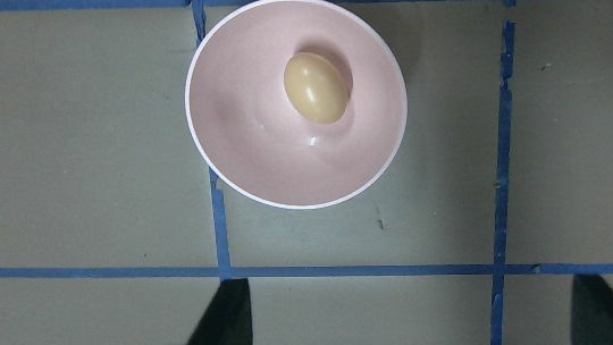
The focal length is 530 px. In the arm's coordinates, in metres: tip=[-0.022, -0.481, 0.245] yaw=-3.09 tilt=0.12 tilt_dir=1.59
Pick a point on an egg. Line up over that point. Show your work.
Egg: pixel (316, 91)
Where the gripper would land: (386, 107)
Gap right in the picture ≈ -0.051 m
Gap up in the picture ≈ 0.012 m
Picture right, in the arm's axes = (cos(yaw), sin(yaw)) = (cos(-3.09), sin(-3.09)) = (-0.999, -0.052)
Picture up, in the arm's axes = (-sin(yaw), cos(yaw)) = (0.052, -0.999)
Move = gap right * picture right + gap up * picture up = -0.051 * (-0.999, -0.052) + 0.012 * (0.052, -0.999) = (0.052, -0.009) m
New position = tip + move = (-0.022, -0.481) + (0.052, -0.009) = (0.030, -0.490) m
Distance to move = sqrt(0.052^2 + (-0.009)^2) = 0.053 m
Lined up already (within 0.02 m)? 0.053 >= 0.02, so no
